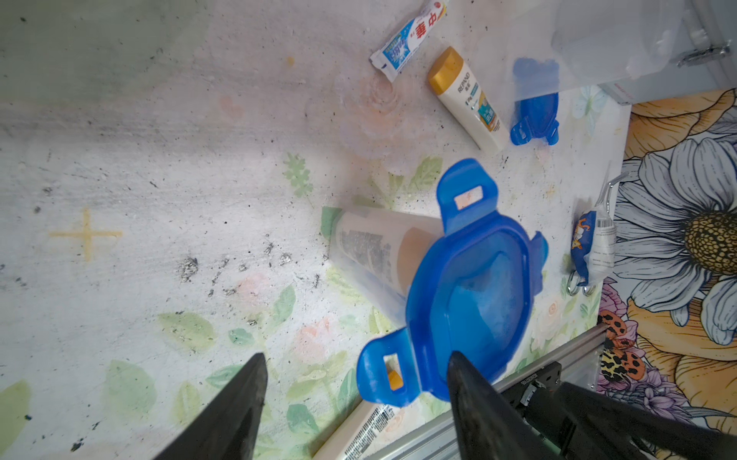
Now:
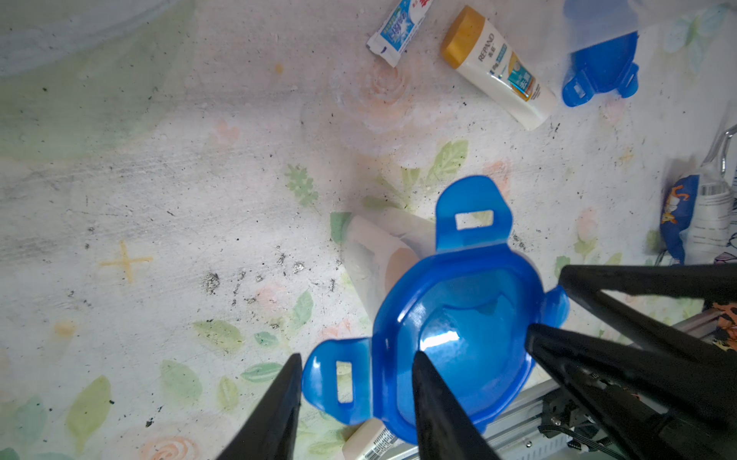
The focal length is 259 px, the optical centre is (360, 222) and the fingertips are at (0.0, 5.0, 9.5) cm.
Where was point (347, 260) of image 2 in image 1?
[334, 255]
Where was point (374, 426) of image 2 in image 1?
[353, 426]
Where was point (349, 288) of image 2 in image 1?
[332, 285]
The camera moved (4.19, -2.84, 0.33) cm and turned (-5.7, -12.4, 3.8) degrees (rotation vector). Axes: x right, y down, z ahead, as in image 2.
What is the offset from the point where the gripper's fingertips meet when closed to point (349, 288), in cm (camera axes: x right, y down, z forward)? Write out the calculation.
Match in image 1: (332, 285)
Lens distortion: small
Corrected for the turn = (332, 285) rotated by (5.7, 12.4, -3.8) degrees = (392, 258)
Disparity in x = 392 - 349 = 43 px
Pixels from centre = 392 - 360 = 32 px
Depth = (focal length * move right - pixels from centre * move ahead) / disparity = (259 * 4.19 - 32 * 0.33) / 43 = (1085.21 - 10.56) / 43 = 1074.65 / 43 = 25.0 cm
Right of the camera ≈ -1.0 cm
Down from the camera ≈ 5.9 cm
From the fingertips = (right, down, depth) - fingertips = (-1.0, 5.9, 25.0) - (0.0, 5.0, 9.5) = (-1.0, 0.9, 15.5) cm
Would closing now pinch that exact spot? no
